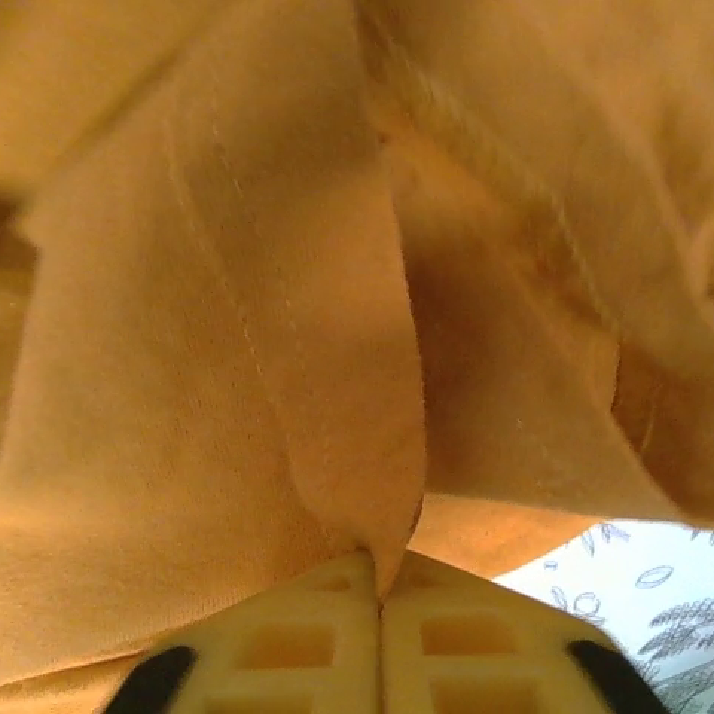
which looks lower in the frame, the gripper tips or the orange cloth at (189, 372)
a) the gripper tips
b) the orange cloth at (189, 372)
a
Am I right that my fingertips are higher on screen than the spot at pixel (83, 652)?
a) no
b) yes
b
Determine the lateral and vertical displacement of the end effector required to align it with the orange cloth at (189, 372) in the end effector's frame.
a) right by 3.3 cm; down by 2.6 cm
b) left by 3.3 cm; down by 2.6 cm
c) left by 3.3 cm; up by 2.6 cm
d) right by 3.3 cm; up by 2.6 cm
c
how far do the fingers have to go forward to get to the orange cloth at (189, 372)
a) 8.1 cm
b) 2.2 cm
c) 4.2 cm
b
